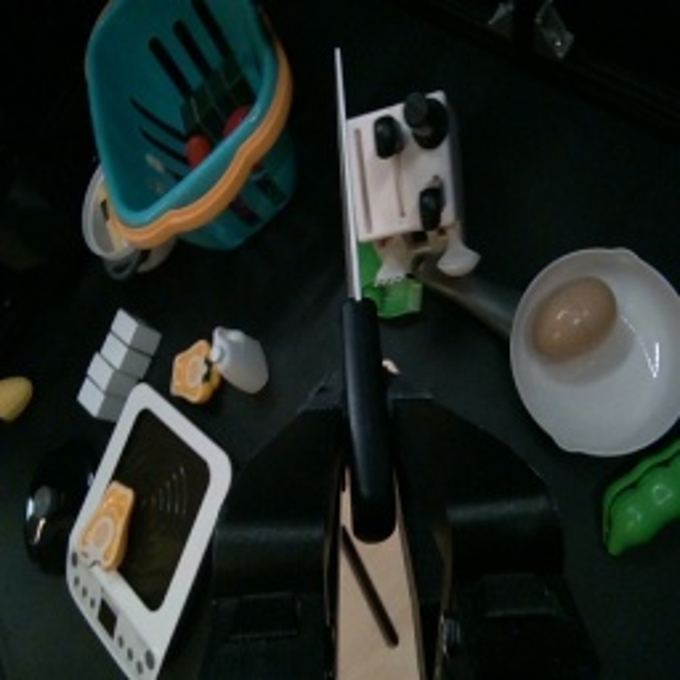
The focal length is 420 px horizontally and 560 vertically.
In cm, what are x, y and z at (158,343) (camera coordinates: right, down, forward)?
(-23.9, 0.3, 54.8)

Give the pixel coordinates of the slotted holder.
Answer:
(418, 181)

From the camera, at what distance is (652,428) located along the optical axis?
298mm

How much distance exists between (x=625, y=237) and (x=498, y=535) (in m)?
0.369

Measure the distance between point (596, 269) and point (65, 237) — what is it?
0.692m

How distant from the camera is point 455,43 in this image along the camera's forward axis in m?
0.490

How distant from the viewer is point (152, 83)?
0.546 meters

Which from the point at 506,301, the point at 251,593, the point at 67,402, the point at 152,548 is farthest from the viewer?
the point at 67,402

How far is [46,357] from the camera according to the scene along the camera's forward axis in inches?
25.70

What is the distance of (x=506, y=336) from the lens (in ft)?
1.179

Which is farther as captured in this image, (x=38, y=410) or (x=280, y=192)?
(x=38, y=410)

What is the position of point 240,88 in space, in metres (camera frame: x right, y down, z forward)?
(-0.129, -0.246, 0.541)

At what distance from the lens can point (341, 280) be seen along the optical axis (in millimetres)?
464

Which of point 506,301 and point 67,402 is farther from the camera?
point 67,402

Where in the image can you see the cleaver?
[349, 203]

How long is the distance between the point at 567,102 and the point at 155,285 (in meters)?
0.531

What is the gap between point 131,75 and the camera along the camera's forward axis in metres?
0.527

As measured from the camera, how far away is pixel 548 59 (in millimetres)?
426

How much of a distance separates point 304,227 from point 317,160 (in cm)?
7.2
